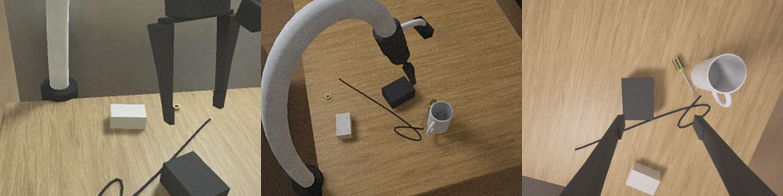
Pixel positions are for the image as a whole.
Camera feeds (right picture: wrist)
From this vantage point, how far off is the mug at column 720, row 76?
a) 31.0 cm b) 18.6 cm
a
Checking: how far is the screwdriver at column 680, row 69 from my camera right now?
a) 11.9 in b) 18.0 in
a
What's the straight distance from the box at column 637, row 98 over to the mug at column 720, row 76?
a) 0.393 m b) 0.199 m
b
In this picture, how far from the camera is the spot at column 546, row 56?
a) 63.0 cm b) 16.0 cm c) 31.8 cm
c
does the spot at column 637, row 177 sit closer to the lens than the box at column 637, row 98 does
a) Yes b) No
b
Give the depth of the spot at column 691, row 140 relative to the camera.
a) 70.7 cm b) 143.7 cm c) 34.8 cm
c
